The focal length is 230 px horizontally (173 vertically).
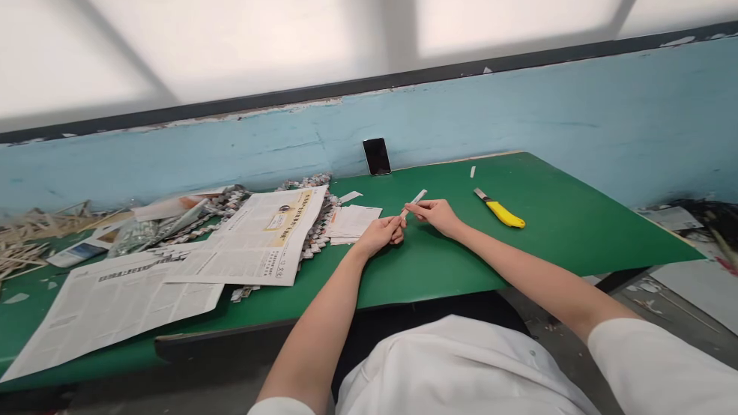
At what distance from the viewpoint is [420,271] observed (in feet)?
1.601

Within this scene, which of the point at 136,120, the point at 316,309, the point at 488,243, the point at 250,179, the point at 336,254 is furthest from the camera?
the point at 250,179

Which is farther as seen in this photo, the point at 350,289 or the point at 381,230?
the point at 381,230

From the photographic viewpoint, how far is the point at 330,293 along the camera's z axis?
41.3cm

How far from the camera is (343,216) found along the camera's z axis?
2.210 feet

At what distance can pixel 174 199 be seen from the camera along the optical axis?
827 mm

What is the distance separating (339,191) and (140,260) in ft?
1.827

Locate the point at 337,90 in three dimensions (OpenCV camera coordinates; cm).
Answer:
(-8.9, -44.6, 67.7)

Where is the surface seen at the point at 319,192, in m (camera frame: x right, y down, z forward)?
(-0.145, -0.056, 0.696)

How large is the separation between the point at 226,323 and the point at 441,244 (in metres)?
0.494

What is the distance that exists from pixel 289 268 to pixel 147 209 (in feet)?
2.037

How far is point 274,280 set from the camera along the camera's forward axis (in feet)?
1.680

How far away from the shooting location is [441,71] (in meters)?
0.654

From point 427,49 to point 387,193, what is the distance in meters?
0.525

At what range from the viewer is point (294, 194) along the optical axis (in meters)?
0.753

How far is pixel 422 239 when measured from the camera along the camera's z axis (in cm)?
55.0

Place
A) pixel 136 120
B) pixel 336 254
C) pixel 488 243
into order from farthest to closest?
1. pixel 136 120
2. pixel 336 254
3. pixel 488 243

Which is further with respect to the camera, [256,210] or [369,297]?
[256,210]

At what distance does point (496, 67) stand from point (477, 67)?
54 millimetres

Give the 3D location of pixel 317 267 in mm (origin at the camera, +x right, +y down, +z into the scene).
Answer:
(-118, 184, 543)

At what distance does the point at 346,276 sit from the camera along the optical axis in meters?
0.437

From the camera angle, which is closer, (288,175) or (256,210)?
(256,210)

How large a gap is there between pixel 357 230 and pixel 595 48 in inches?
38.04
